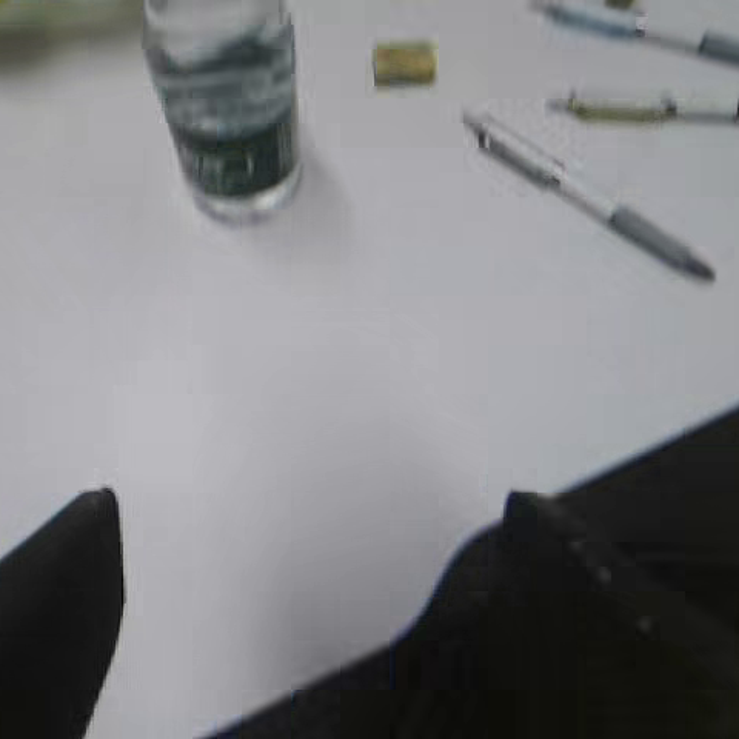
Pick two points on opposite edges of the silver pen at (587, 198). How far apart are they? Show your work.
True size: about 14.7 cm
Edges: (464, 118), (712, 279)
Size in the image = sqrt((712 - 464)^2 + (279 - 118)^2) = 296 px
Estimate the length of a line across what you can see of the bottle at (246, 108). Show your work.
True size: about 5.1 cm
Edges: (165, 112), (295, 106)
Size in the image = sqrt((295 - 165)^2 + (112 - 106)^2) = 130 px
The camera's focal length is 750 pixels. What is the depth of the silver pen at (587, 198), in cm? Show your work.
Depth = focal length * true size / size in the image = 750 * 14.7 / 296 = 37.2 cm
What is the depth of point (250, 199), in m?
0.35
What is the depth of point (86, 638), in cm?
10.3
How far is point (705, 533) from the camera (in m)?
0.33
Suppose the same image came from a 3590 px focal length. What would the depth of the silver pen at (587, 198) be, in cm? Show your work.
Depth = focal length * true size / size in the image = 3590 * 14.7 / 296 = 178.3 cm
